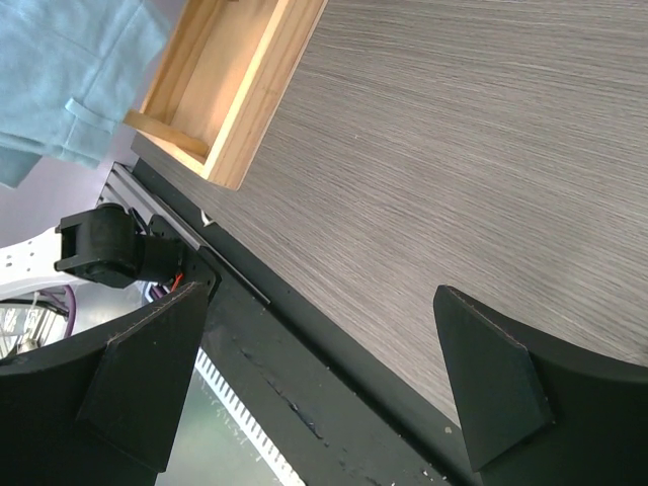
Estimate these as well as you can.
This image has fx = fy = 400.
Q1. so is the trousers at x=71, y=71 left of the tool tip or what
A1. yes

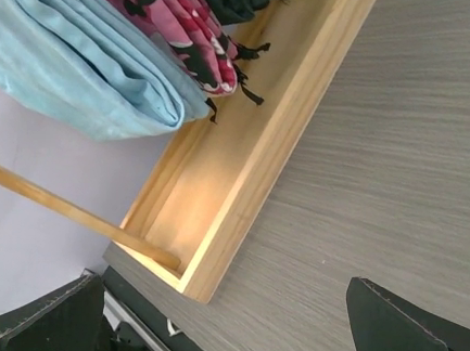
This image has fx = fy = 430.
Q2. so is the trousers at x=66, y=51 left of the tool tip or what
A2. yes

